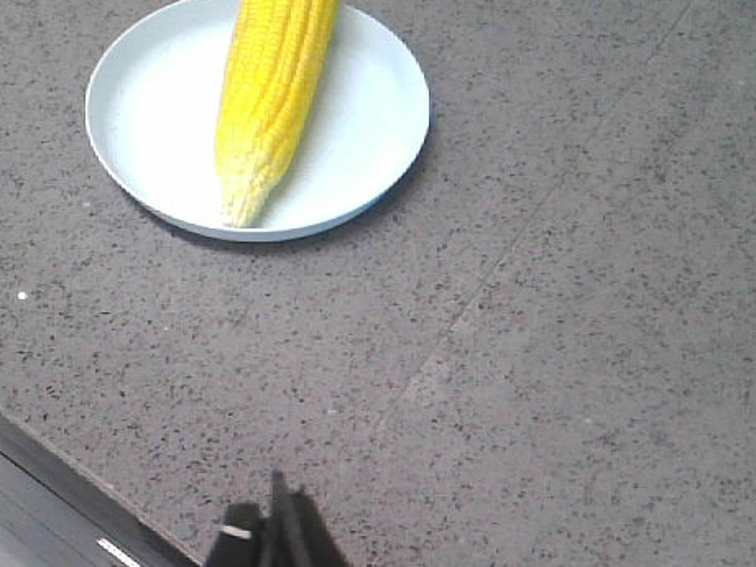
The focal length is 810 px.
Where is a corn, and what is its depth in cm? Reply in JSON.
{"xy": [285, 23], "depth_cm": 41.6}
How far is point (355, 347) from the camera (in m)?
0.378
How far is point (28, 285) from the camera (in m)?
0.397
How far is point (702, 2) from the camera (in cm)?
50.8
